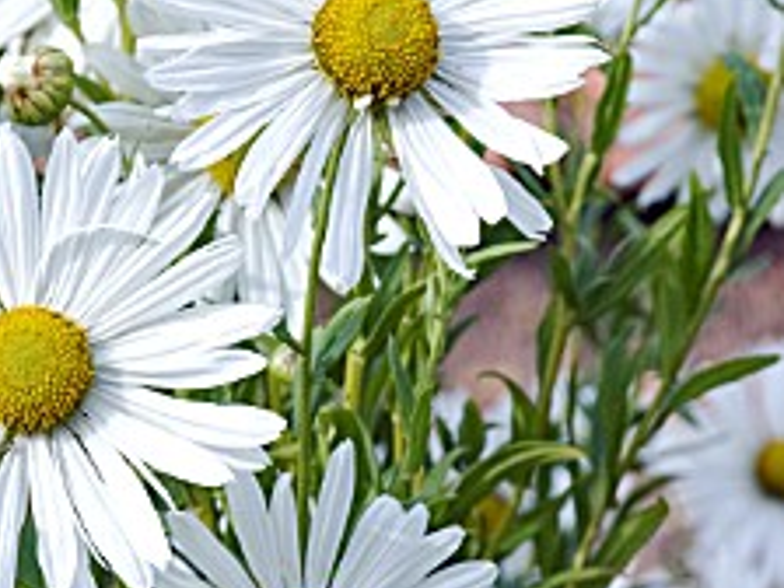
the green stem @ x=309, y=334 depth: 0.625 meters
range to the point at x=96, y=407: 0.629 meters
measured depth of the point at x=64, y=323: 0.627 meters
the point at x=15, y=495 depth (from camera): 0.621 meters
the point at x=215, y=99 z-depth: 0.618 meters
